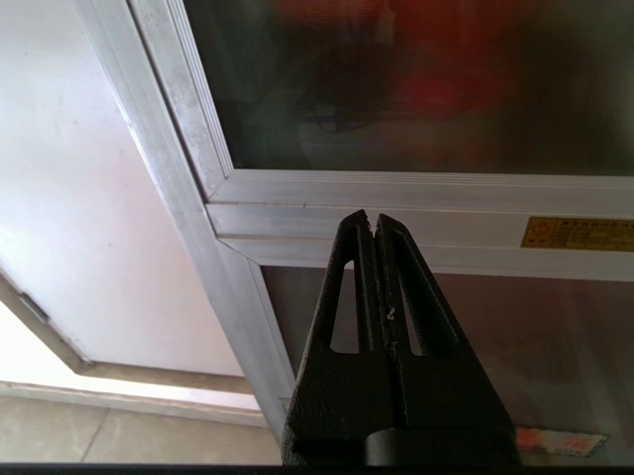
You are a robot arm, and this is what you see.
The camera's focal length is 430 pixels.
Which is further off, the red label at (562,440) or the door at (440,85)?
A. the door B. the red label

B.

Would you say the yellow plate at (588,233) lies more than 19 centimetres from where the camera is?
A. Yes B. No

A.

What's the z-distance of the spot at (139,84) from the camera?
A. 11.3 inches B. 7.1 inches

A.

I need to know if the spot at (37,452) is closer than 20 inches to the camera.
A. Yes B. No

B.

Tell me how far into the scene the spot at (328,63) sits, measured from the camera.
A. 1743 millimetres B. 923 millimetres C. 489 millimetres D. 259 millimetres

D.

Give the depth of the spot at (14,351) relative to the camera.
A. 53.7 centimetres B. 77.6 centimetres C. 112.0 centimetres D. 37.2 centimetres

C.

